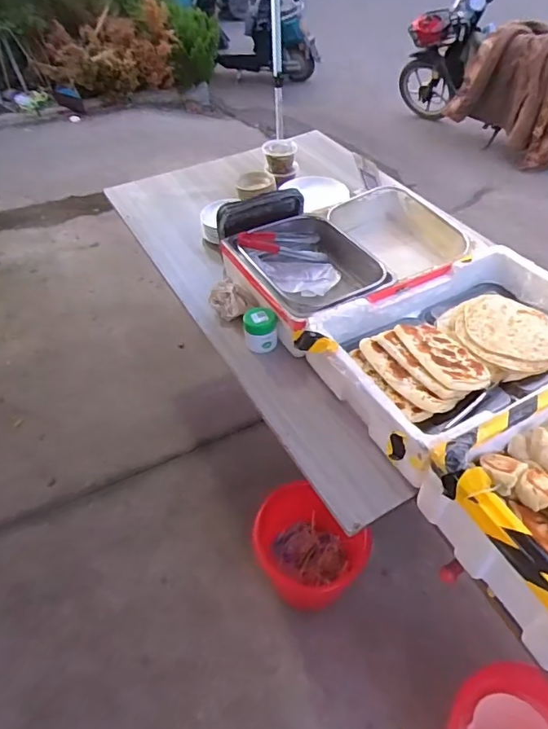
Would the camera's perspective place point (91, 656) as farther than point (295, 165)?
No

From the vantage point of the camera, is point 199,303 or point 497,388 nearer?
point 497,388

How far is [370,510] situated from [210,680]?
0.79 metres

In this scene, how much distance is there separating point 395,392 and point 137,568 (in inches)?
40.33

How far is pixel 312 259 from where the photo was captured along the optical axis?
52.16 inches

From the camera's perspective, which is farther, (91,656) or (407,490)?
(91,656)

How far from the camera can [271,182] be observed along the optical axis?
5.217 feet

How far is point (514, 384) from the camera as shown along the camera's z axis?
1.02 meters

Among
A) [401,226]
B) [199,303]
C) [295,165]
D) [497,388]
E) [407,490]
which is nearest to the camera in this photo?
[407,490]

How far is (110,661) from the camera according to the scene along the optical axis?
4.604 ft

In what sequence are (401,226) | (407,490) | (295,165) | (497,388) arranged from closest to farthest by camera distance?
(407,490), (497,388), (401,226), (295,165)

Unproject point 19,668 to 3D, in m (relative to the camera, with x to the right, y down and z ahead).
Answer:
(-0.643, 0.772, 1.361)

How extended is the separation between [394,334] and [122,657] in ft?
3.70

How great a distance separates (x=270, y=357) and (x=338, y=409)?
8.69 inches

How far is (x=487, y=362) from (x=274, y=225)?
0.66 metres

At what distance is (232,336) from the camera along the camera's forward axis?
1236 millimetres

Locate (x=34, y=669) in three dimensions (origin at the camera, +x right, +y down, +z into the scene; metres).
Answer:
(-0.607, 0.777, 1.361)

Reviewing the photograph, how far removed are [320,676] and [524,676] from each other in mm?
499

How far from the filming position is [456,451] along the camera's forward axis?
2.559 feet

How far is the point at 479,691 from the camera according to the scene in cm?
107.0

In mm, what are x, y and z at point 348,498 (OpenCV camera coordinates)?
(133, 237, 893)

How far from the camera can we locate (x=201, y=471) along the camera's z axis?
1726 mm

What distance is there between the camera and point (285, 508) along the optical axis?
1.42m
